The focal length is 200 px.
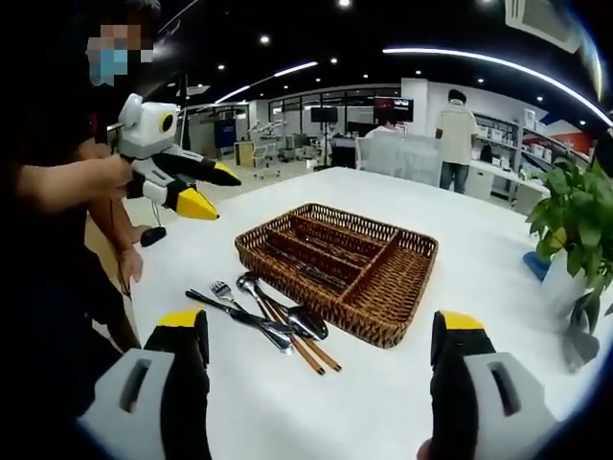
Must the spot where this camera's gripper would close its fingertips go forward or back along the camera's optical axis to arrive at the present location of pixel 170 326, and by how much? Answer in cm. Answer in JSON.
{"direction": "back", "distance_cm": 5.8}

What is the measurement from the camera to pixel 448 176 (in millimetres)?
1848

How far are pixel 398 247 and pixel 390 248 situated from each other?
0.169ft

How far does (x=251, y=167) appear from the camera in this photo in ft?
15.121

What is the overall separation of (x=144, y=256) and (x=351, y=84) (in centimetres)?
596.2

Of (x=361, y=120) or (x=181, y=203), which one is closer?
(x=181, y=203)

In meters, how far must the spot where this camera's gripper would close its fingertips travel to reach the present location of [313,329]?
0.167

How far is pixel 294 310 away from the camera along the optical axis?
28.9cm

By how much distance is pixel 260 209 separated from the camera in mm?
673

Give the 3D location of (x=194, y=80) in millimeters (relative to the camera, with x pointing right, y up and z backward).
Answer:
(-3281, 3884, -3673)

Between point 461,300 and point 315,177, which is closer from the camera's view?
point 461,300

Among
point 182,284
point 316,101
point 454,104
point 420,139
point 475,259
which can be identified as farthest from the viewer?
point 316,101

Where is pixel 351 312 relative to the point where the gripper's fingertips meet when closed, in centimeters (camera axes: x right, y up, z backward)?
(3.4, -5.9, -11.5)

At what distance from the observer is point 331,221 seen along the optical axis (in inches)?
21.13

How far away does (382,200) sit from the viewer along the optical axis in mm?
741

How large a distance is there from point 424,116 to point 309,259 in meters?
4.881

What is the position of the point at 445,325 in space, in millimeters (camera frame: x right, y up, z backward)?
(68, -53, -81)

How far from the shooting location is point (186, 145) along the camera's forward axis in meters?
0.723

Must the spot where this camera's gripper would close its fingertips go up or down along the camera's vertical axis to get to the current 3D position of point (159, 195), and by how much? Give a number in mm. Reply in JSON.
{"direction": "up", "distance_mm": 88}

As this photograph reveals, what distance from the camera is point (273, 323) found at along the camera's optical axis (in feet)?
0.884

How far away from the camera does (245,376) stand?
19.4 cm

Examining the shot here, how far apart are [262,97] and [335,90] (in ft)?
7.695

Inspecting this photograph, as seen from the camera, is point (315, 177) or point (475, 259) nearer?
point (475, 259)

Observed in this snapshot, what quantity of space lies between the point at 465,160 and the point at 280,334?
7.466ft

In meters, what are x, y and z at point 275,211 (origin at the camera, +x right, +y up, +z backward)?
(-0.134, 0.044, -0.654)

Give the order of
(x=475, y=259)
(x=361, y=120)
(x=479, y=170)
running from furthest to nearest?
(x=361, y=120)
(x=479, y=170)
(x=475, y=259)

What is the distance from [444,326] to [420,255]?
363 millimetres
